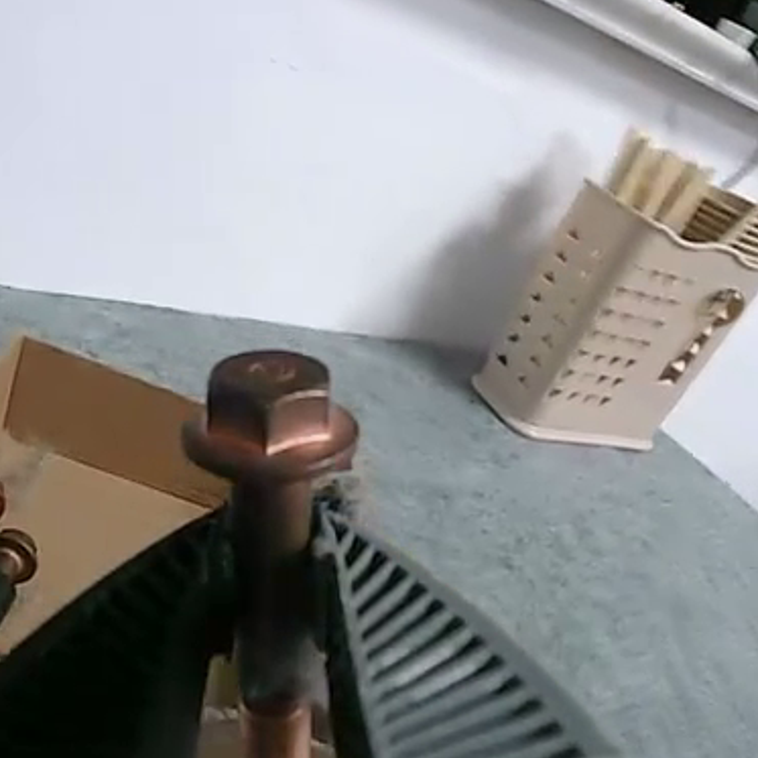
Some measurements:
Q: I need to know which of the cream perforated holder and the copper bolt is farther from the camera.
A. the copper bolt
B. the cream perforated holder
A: B. the cream perforated holder
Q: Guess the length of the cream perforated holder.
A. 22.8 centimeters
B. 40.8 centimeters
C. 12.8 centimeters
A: A. 22.8 centimeters
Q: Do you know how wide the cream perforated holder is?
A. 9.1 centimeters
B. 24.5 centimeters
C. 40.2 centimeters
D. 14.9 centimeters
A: D. 14.9 centimeters
